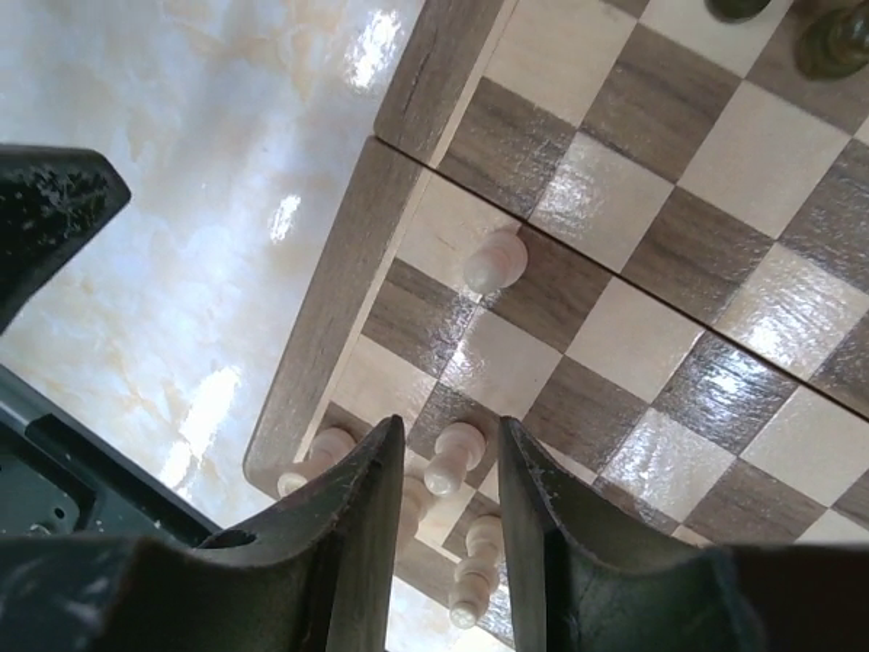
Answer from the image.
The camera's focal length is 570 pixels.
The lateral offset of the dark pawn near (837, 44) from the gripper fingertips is 8.3 centimeters to the right.
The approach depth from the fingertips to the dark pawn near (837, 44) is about 4.6 centimeters.
